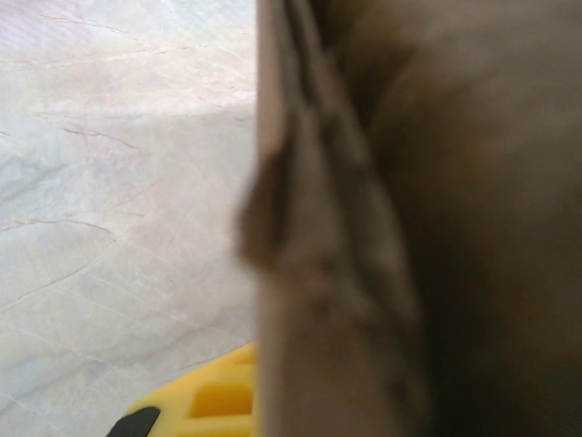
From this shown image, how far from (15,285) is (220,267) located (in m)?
0.10

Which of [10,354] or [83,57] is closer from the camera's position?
[10,354]

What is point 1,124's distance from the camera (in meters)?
0.23

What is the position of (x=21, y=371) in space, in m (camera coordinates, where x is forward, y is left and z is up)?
(0.161, 0.112, -0.063)

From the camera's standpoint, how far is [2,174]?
215mm

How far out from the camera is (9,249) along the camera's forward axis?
0.19m

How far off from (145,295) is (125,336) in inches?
0.76

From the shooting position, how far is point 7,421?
0.498 ft

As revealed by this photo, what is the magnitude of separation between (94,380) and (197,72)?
0.19 m

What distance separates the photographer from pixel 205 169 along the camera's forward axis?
0.710ft

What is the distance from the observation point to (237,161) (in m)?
0.22

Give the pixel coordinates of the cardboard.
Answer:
(425, 224)

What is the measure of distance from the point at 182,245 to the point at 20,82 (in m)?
0.17

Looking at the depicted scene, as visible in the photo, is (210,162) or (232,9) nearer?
(210,162)

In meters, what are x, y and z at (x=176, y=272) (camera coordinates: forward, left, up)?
(0.185, 0.054, -0.025)

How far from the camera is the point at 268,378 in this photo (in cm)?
7.1

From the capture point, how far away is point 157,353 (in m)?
0.17

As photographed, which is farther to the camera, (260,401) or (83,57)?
(83,57)
